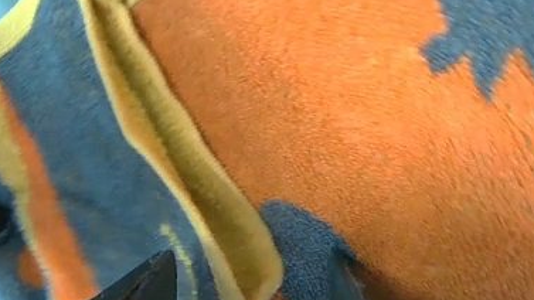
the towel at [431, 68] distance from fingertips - 7.0 cm.
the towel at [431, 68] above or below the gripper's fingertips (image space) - Above.
